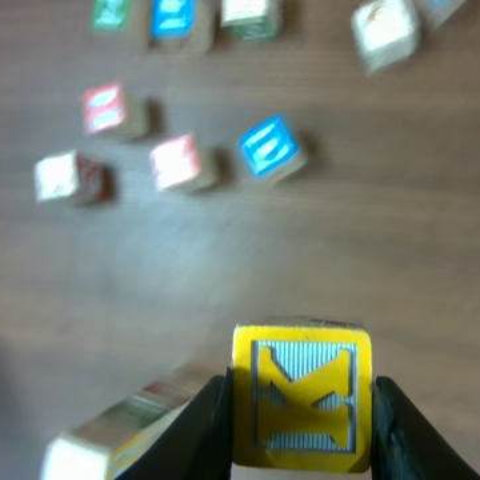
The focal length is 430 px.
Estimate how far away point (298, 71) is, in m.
0.306
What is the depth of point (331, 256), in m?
0.296
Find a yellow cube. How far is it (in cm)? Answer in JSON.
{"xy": [303, 359], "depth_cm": 8.8}
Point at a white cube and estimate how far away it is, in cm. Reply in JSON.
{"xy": [70, 175], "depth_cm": 31.2}
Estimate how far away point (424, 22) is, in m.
0.288
